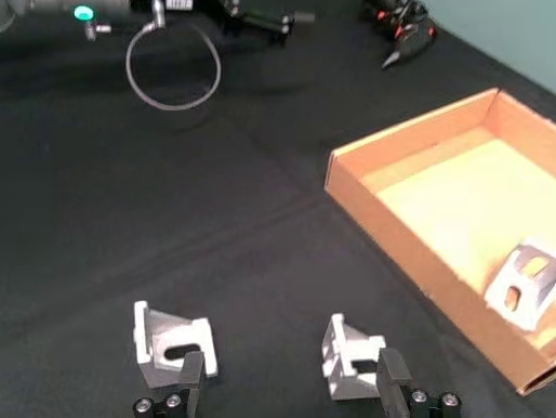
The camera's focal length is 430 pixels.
**How far does the camera sit from the spot at <279, 380>? [mm] No need to be exact. Number only.**
249

**How far does the camera sit from the spot at <106, 257>? [mm] No need to be exact. Number only.**
296

**How far does the camera sit from the spot at <201, 69>? [mm] No need to be exact. Number only.**
465

**How far does the camera sit from the spot at <124, 274>? [mm] No need to be exact. Number only.**
288

**How far does the camera sit from the spot at <541, 98>? [mm] No need to be exact. Number only.**
485

**How far does the camera sit from the spot at <27, 217>? [mm] No need to be exact. Number only.**
313

